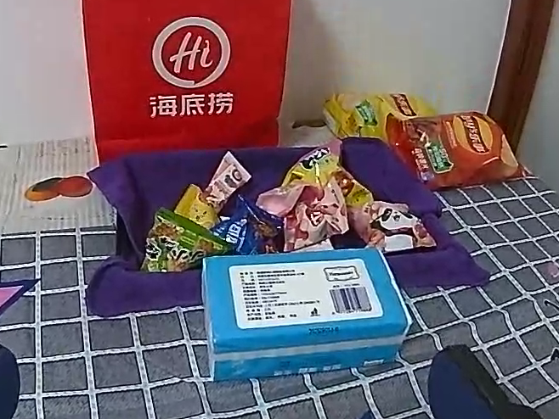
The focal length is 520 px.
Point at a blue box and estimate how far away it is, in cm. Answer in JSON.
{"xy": [319, 309], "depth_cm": 38.8}
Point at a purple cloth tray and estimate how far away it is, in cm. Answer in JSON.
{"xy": [136, 182], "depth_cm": 58.1}
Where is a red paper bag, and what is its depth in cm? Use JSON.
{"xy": [183, 18], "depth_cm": 52.3}
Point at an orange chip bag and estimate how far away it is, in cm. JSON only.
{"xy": [461, 148], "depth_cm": 62.6}
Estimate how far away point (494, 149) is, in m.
0.629
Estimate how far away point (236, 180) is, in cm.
56.8
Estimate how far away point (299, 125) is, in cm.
75.9
